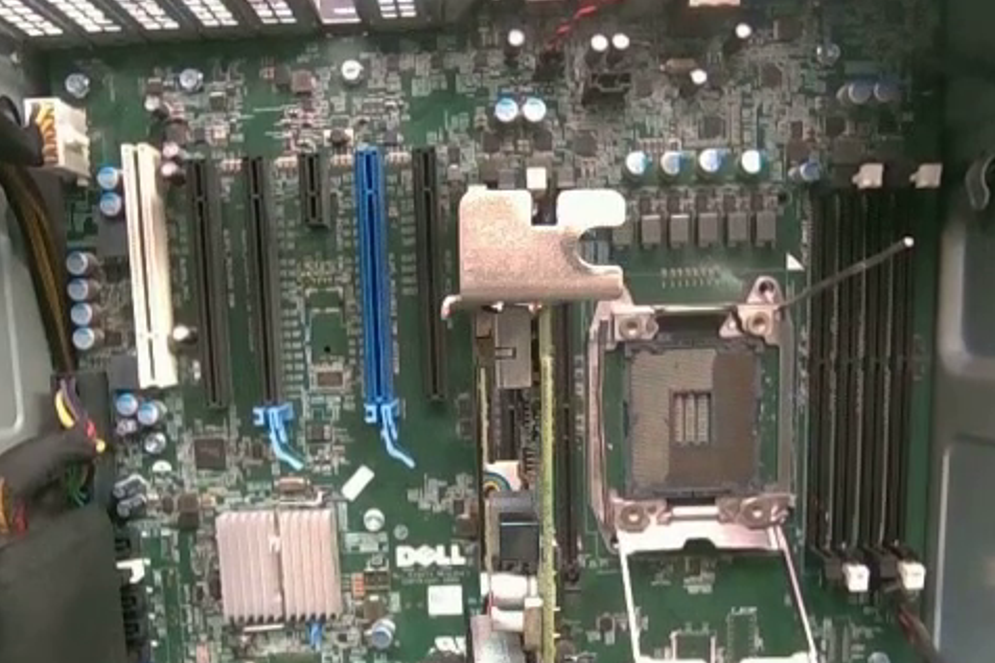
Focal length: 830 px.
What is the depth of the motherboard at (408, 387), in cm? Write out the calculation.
Actual span ≈ 30.2 cm
Endpoints: (115, 398), (927, 369)
Span in the image = sqrt((927 - 115)^2 + (398 - 369)^2) = 813 px
Depth = focal length * actual span / span in the image = 830 * 30.2 / 813 = 30.8 cm
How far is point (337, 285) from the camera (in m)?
0.304
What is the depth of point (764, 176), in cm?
29.7
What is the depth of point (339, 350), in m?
0.307
